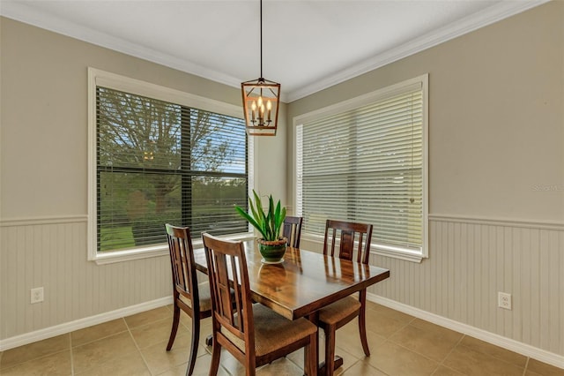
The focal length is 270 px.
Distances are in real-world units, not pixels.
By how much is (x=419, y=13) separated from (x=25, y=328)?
420cm

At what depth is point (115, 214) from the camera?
2.73 meters

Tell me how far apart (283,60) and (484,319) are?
3189mm

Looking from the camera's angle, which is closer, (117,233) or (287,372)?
(287,372)

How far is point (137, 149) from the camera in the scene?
2.85 meters

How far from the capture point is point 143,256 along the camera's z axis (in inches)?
112

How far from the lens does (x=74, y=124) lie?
2.47 metres

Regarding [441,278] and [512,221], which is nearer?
[512,221]

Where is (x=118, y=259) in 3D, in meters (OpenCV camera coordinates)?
(-1.63, 0.72, 2.70)

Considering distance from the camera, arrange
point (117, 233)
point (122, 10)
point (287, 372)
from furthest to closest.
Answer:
1. point (117, 233)
2. point (122, 10)
3. point (287, 372)

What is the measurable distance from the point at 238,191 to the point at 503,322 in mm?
3026

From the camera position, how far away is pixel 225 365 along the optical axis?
6.39 ft

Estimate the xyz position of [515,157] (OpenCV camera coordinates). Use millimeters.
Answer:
(1856, -241, 2148)

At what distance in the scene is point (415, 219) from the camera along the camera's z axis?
2.79 metres

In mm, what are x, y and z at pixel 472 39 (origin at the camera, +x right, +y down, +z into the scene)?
(1665, -1296, 2363)

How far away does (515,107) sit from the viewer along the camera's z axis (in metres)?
2.15

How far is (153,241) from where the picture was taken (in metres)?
3.00

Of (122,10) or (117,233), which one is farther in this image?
(117,233)

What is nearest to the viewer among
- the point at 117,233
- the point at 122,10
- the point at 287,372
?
the point at 287,372

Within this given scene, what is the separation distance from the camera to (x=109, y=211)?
2.70m

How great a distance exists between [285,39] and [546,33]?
2.06 metres

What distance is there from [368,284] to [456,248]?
1.36m

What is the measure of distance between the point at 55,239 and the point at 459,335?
3.63 metres
